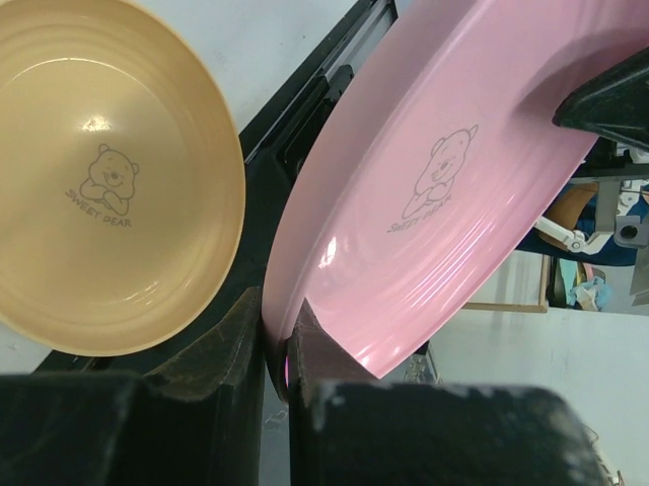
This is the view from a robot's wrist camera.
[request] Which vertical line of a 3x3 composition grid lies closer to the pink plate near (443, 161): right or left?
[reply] Right.
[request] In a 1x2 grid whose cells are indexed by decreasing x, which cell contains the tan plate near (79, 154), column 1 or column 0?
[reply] Column 1.
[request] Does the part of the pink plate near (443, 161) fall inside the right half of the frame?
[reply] Yes.
